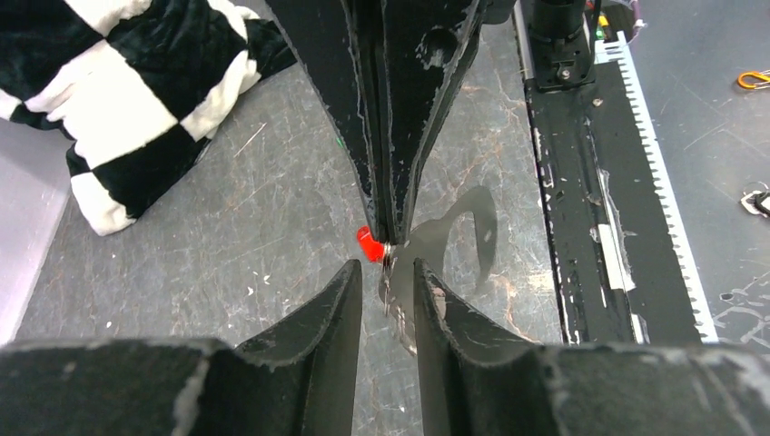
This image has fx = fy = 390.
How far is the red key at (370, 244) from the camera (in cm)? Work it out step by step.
True size ≈ 4.7 cm
Edges: (358, 230), (382, 259)
Apparent size = √((382 - 358)² + (259 - 230)²) = 38 px
Depth = focal length × true size / apparent size = 390 × 4.7 / 38 = 48.2 cm
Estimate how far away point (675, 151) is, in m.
0.426
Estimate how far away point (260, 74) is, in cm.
60.0
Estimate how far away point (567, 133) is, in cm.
46.5
